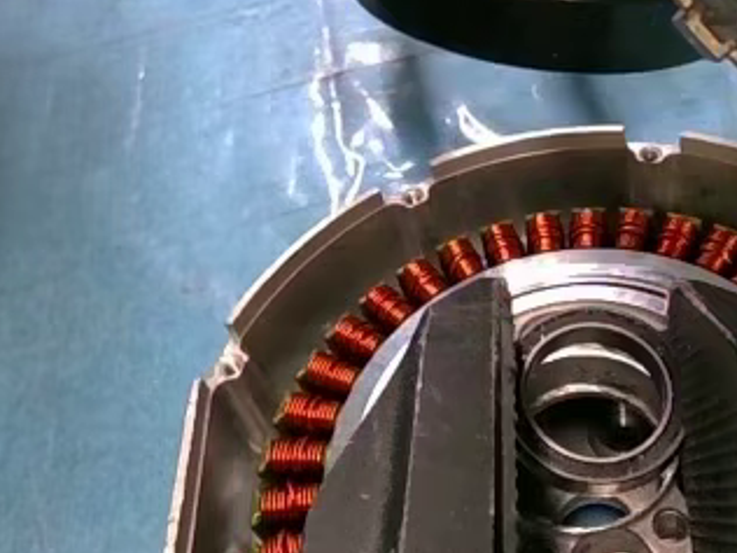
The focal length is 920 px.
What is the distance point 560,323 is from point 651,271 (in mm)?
13

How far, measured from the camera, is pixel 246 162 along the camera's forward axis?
0.637 ft

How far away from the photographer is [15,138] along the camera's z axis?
21.6 centimetres

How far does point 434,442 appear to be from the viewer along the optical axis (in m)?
0.071

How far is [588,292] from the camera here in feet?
0.347

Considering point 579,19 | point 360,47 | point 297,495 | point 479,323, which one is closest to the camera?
point 479,323

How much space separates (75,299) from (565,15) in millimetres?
103

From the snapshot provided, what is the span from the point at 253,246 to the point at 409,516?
0.385 feet

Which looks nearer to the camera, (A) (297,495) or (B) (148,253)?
(A) (297,495)

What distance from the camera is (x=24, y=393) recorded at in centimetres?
16.7

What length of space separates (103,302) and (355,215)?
7.3 centimetres

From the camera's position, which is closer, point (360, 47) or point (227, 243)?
point (227, 243)

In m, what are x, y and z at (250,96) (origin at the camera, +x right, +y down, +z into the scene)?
(-0.026, -0.040, 0.208)

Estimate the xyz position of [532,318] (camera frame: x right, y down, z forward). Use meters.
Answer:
(0.019, 0.005, 0.106)

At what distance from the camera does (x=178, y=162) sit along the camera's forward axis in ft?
0.652

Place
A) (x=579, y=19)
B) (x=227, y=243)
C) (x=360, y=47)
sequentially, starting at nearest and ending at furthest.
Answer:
(x=579, y=19), (x=227, y=243), (x=360, y=47)

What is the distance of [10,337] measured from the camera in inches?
6.95

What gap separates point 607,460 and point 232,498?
0.043 meters

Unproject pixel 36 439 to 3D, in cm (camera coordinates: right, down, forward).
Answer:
(-5.4, 2.7, 16.0)

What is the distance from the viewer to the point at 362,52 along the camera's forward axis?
0.690 feet

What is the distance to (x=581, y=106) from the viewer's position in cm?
18.5

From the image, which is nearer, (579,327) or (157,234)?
(579,327)
